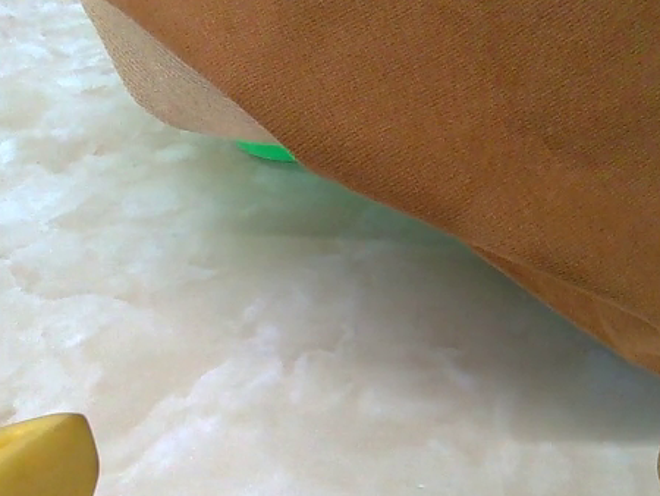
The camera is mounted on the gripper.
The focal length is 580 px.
| the trousers at [524, 72] z distance from camera | 10.7 centimetres. |
| Euclidean the spot at [110, 157]–the trousers at [524, 72] | 21.2 centimetres. |
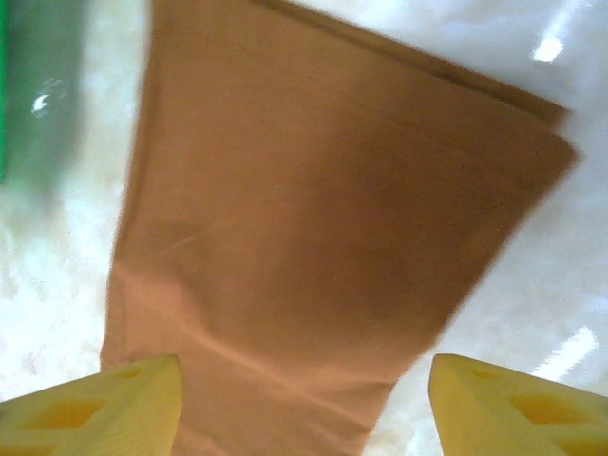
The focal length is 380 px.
| the trouser leg at [323, 218] z distance from camera | 17.4 centimetres. |
| Euclidean the spot at [173, 151]–the trouser leg at [323, 218] | 9.3 centimetres. |
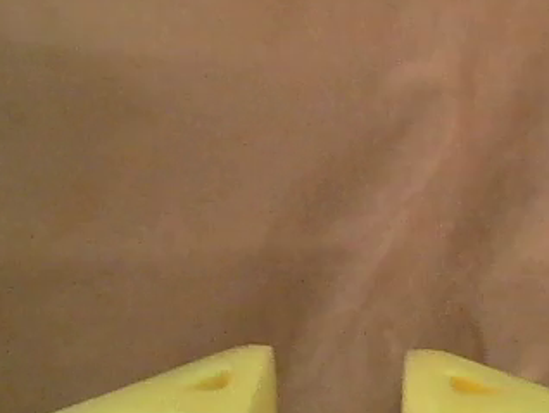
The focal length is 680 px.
| the trousers at [313, 25] z distance from camera | 19.3 centimetres. |
| Euclidean the trousers at [313, 25]–the spot at [49, 12] | 7.1 centimetres. |
